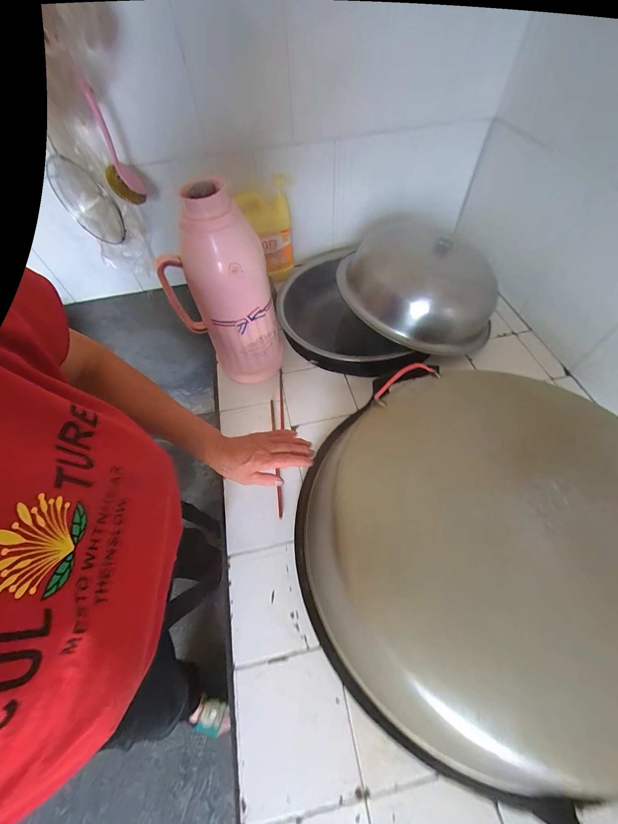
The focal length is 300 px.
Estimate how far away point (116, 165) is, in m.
0.60
